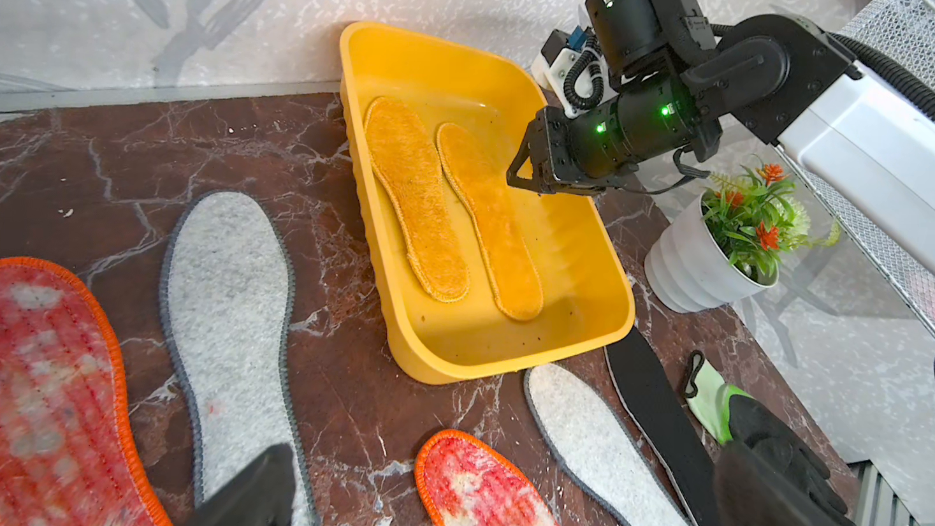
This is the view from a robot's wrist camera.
Query: Going by the photo, to move the black insole seen at [640, 379] to where the fuzzy yellow-orange foot-shaped insole seen at [475, 178] is, would you go right or left?
a: left
b: right
Result: a
Query: Which way, up or down in the image, would the fuzzy yellow-orange foot-shaped insole seen at [475, 178] have to slide to end up at the black insole seen at [640, 379]?
a: up
b: down
Result: b
Query: Does 20 centimeters of forward motion overshoot the fuzzy yellow-orange foot-shaped insole seen at [475, 178], in terms of where the gripper's fingertips end up?
a: Yes
b: No
Result: b
